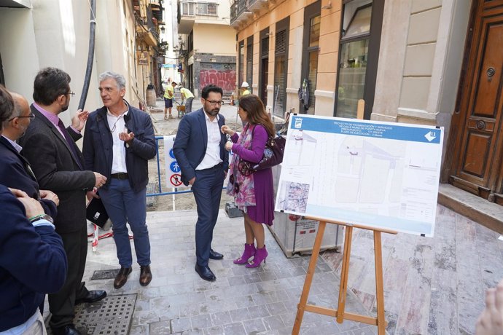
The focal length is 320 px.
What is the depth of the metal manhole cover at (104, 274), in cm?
324.4
